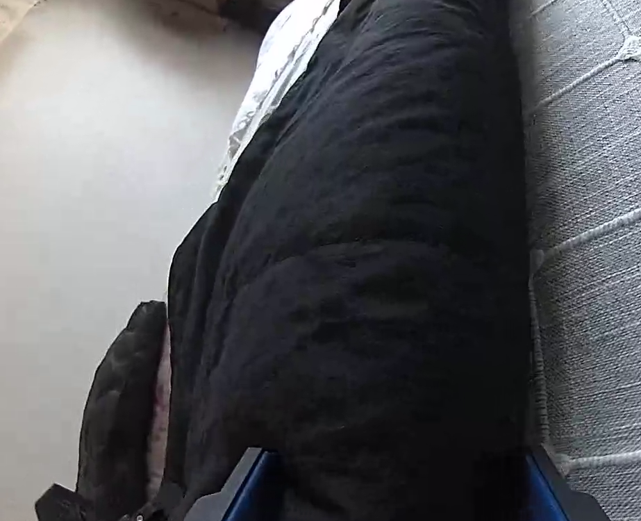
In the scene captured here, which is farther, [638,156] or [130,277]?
[130,277]

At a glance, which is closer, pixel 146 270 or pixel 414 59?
pixel 414 59

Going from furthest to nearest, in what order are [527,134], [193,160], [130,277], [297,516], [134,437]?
1. [193,160]
2. [130,277]
3. [134,437]
4. [527,134]
5. [297,516]

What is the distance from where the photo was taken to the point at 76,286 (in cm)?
137.2

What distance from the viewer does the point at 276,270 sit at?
12.6cm

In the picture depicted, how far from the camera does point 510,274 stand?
4.27 inches

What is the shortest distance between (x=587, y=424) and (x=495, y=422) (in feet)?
0.10

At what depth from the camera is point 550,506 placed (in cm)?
6.8

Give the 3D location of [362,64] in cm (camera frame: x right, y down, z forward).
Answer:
(1.2, -7.4, 14.8)

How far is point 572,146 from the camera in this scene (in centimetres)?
12.9

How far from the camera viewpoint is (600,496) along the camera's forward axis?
79mm

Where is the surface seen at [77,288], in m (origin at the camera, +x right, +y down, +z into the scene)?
(-0.883, 0.058, 1.370)

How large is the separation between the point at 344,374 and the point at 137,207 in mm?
1684

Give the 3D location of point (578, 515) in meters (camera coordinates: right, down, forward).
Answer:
(0.049, 0.048, 0.061)

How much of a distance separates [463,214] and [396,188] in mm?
19

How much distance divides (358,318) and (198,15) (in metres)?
2.37

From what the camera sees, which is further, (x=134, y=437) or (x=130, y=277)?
(x=130, y=277)

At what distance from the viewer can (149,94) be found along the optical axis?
1.78m

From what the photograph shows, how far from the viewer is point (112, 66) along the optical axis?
173.8 centimetres

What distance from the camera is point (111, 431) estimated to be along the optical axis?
1.572 ft

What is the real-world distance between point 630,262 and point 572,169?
0.04 meters

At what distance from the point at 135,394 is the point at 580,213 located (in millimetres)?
542

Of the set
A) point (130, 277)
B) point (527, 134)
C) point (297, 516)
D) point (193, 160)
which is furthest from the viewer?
point (193, 160)
